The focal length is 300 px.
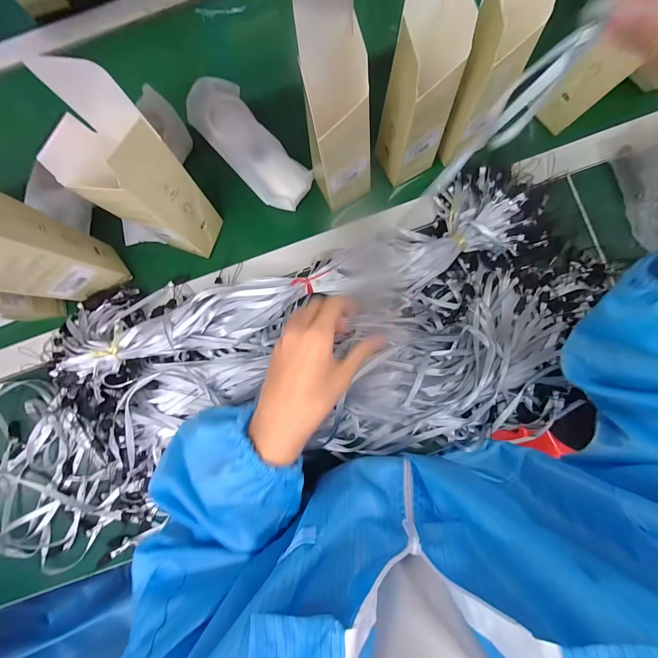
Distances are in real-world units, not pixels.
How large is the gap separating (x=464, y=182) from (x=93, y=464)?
63.7 cm

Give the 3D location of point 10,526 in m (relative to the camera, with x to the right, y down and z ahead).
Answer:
(-0.440, 0.273, 0.420)

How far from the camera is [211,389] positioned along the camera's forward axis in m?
0.38

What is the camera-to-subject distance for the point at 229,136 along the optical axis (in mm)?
395

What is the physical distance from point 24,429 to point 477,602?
1.902ft

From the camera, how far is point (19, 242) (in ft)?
0.98

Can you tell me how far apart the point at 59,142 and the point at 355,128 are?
0.880ft

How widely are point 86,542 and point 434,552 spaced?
0.48m

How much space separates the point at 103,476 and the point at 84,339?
0.654 ft

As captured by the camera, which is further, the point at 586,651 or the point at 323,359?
the point at 323,359

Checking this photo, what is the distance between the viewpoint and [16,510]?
0.44 m

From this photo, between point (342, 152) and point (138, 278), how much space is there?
343 millimetres

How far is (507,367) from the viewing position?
0.38 metres

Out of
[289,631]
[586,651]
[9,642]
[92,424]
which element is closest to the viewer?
[586,651]

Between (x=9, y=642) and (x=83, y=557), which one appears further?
(x=9, y=642)

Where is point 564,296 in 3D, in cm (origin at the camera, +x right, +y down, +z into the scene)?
(31.1, -4.3, 40.0)

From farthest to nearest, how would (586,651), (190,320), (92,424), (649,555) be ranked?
(92,424)
(190,320)
(649,555)
(586,651)

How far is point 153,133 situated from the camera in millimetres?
273

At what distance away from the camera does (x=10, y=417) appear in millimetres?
437

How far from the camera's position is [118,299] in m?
0.42

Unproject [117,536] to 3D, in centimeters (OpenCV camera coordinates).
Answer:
(-29.5, 28.9, 42.4)

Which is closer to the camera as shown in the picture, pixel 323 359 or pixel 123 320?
pixel 323 359

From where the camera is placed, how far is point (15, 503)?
0.44 meters
